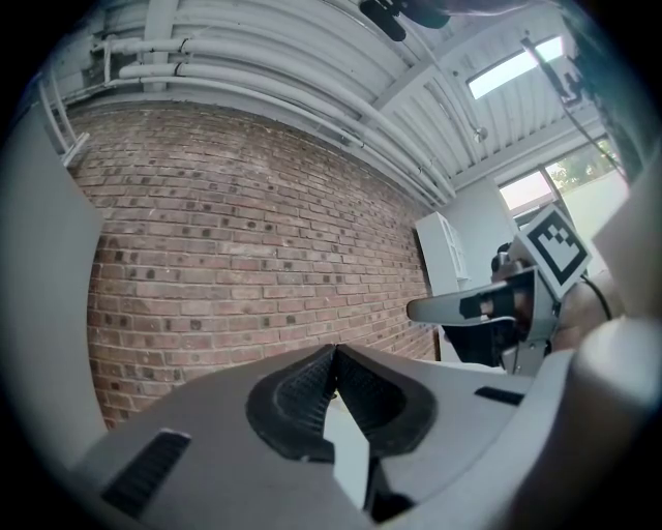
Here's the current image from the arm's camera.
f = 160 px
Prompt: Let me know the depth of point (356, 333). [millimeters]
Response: 781 mm.

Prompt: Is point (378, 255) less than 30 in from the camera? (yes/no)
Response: No.

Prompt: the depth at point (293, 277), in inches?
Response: 26.8 in.

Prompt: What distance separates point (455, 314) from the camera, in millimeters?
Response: 122 mm.

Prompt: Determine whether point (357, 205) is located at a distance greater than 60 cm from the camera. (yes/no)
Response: Yes.

